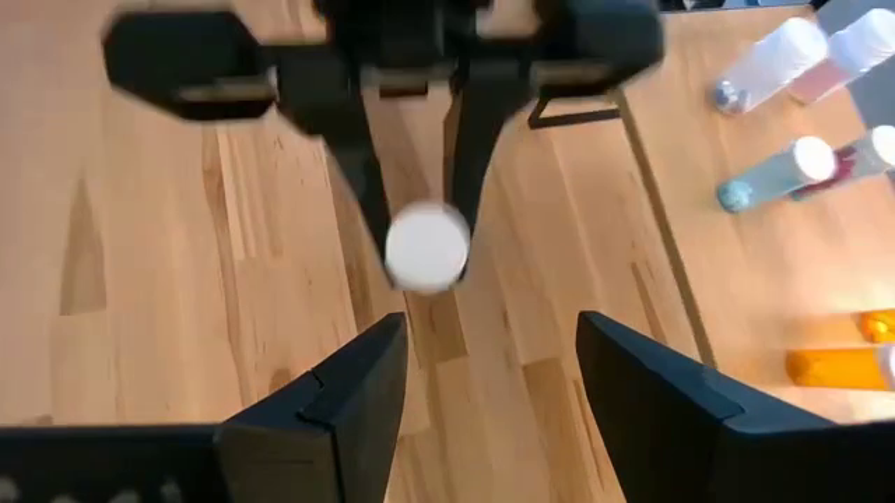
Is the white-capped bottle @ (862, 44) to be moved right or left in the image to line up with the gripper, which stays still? left
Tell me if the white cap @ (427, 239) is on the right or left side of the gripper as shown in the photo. left
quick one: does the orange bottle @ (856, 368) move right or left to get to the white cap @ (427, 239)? left
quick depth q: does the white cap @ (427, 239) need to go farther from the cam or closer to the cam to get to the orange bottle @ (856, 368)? farther
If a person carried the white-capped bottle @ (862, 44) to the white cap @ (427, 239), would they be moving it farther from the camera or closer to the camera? closer
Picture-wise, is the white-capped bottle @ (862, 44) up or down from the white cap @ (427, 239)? up
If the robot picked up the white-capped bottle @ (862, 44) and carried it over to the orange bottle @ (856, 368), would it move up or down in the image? down
